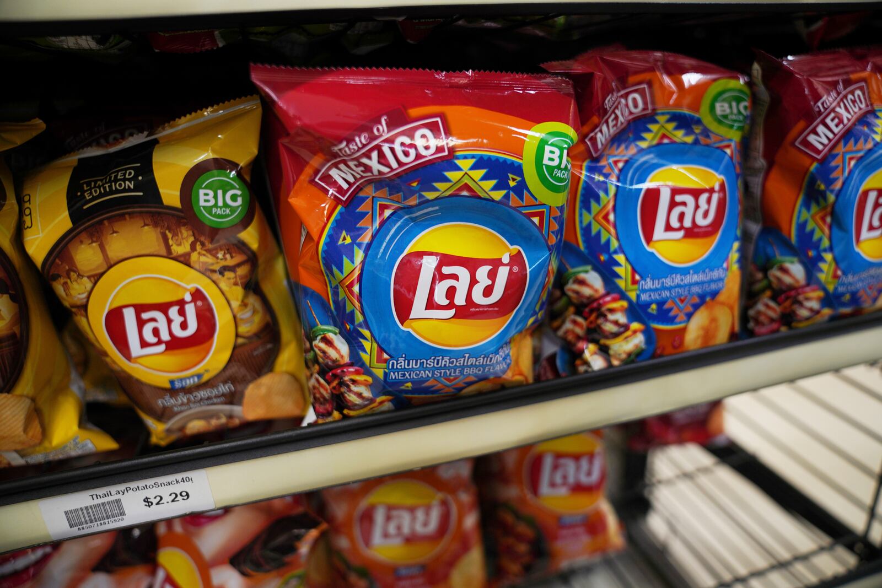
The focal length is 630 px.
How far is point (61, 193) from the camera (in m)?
0.341
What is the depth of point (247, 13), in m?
0.270
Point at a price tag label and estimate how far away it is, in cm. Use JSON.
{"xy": [126, 503], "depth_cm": 31.7}
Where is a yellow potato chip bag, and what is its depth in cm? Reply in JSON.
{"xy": [173, 271], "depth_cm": 35.1}
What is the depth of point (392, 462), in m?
0.343
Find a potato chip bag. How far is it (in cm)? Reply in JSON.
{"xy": [421, 226], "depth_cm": 34.2}
